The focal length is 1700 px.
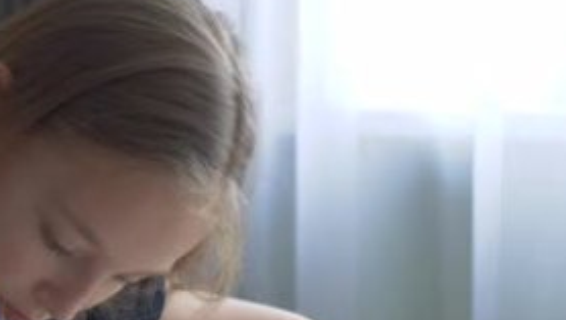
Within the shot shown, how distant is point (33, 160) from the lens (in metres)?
1.21

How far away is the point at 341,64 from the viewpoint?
7.52 feet

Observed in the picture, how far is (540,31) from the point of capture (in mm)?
2082

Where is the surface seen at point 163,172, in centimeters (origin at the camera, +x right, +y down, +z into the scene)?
(-8, 1, 119)

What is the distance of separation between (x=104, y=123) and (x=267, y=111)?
1240 mm

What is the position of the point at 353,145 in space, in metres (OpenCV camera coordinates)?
(0.09, -0.02, 2.29)

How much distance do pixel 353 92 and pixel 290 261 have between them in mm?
296

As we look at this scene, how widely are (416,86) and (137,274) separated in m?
1.08

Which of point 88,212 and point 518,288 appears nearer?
point 88,212

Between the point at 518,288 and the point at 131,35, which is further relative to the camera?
the point at 518,288

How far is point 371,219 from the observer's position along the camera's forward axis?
7.49 feet

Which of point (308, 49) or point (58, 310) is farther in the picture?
point (308, 49)

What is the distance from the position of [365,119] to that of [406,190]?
0.11 m

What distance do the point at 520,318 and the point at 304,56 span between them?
47 cm

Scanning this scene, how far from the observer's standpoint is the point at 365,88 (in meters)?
2.29

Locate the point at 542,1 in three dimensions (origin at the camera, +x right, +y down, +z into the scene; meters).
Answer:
(0.31, -0.19, 2.08)

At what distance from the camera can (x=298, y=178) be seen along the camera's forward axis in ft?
7.69

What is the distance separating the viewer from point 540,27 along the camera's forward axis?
208 cm

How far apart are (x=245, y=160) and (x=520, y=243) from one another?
910mm

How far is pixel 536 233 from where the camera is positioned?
2.11 metres

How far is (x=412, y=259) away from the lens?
2.29m
